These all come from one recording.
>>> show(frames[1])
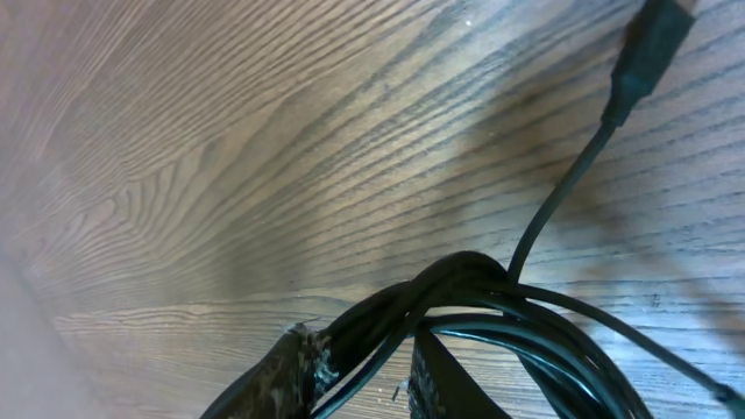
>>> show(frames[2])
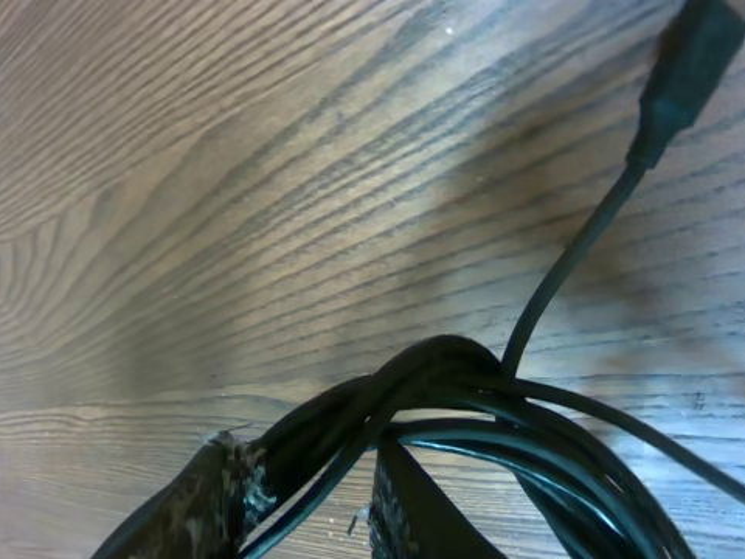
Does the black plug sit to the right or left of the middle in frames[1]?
right
